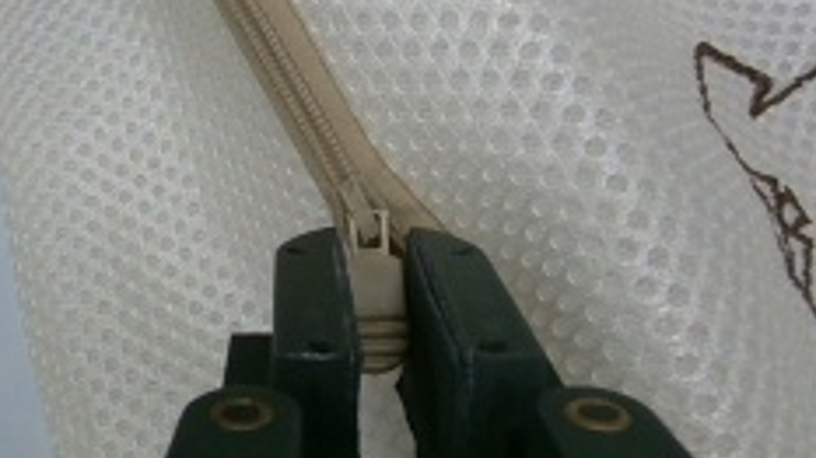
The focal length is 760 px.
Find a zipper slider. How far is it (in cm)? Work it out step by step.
Position in the image: (376, 284)
Endpoints: (362, 185), (389, 368)
Apparent size = √((389 − 362)² + (368 − 185)²) = 185 px
Real size ≈ 2.3 cm
Distance from the camera = focal length × real size ÷ apparent size = 760 × 2.3 ÷ 185 = 9.4 cm
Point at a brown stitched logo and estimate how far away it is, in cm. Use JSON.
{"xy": [810, 222], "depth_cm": 13.9}
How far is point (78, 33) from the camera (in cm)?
16.3
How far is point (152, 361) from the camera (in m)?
0.129
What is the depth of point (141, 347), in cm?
13.1
